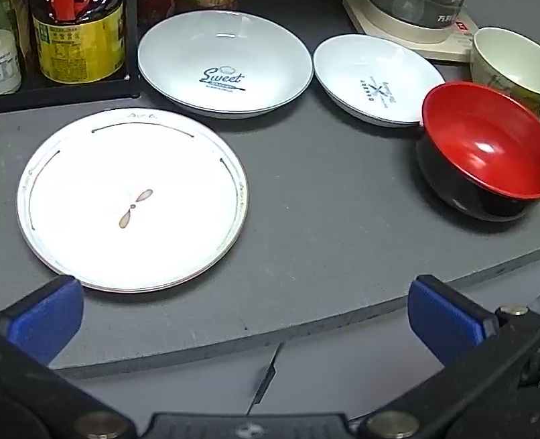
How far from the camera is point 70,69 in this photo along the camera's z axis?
47.9cm

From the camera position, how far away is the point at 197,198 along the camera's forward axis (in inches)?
17.62

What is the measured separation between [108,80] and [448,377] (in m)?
0.509

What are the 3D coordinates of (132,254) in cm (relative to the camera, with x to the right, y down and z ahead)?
(-11.4, 3.1, 40.7)

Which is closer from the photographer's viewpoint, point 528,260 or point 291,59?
point 528,260

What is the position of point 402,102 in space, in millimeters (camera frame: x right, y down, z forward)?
(167, -143, 592)

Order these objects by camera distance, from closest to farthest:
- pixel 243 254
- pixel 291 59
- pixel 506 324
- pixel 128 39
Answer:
pixel 506 324 → pixel 243 254 → pixel 128 39 → pixel 291 59

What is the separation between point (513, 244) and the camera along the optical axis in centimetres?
49.0

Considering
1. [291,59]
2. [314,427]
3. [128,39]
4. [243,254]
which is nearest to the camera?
[314,427]

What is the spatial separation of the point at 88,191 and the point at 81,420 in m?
0.401

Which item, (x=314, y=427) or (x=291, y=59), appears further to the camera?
(x=291, y=59)

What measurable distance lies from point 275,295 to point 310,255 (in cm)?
5.3

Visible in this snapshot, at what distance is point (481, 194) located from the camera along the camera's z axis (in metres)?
0.430

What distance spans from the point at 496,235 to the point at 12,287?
473mm

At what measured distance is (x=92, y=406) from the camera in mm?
66

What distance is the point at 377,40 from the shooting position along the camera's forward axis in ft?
2.064

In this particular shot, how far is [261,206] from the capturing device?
470 mm

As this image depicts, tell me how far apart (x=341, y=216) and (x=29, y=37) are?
393 millimetres

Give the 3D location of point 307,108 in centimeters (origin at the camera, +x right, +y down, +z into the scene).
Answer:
(4.4, -12.7, 56.5)

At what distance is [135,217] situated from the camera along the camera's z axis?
430mm

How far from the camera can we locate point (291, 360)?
50.8 centimetres

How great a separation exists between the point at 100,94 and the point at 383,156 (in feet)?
1.055

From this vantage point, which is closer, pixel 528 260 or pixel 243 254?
pixel 243 254
